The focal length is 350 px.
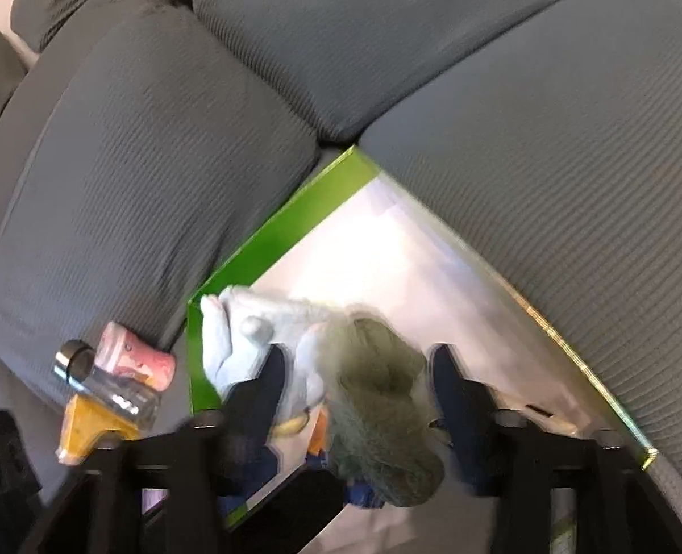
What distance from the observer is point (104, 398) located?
15.10 inches

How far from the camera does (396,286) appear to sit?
0.825 feet

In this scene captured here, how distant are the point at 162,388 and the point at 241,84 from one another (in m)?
0.403

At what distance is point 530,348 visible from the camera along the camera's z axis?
169 mm

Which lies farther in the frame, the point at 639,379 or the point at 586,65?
the point at 586,65

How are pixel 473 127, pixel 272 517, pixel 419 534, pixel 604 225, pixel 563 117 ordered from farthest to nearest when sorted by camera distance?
pixel 473 127
pixel 563 117
pixel 604 225
pixel 419 534
pixel 272 517

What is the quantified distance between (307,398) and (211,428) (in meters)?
0.153

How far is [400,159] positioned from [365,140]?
95mm

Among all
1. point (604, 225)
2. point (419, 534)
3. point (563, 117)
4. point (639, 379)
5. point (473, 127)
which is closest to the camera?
point (639, 379)

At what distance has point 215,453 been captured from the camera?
7.0 cm

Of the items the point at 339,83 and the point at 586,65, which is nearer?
the point at 586,65

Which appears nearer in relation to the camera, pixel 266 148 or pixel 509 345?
pixel 509 345

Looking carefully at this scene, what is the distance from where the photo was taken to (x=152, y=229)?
1.234 feet

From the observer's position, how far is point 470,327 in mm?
202

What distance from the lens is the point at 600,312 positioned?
0.157 metres

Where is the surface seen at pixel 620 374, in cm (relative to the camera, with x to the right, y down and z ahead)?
(14.4, 5.3, 13.5)

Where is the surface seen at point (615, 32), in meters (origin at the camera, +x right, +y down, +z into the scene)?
(0.324, -0.288, 0.241)

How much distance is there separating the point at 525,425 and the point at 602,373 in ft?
0.378

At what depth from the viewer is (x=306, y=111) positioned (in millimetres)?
409

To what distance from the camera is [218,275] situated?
0.285 m

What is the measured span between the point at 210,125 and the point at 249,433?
1.239 ft

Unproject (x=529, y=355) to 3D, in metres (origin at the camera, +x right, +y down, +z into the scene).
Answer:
(0.102, 0.044, 0.168)

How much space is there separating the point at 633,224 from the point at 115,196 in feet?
1.625
